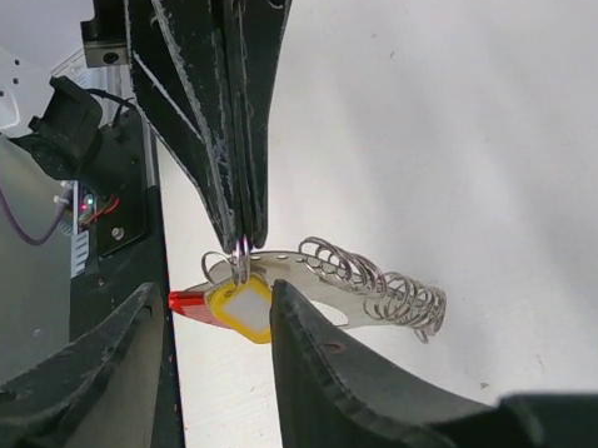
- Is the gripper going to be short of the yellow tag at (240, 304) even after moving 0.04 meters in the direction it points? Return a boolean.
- False
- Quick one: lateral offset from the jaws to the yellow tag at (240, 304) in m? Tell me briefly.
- From here, 0.008 meters to the right.
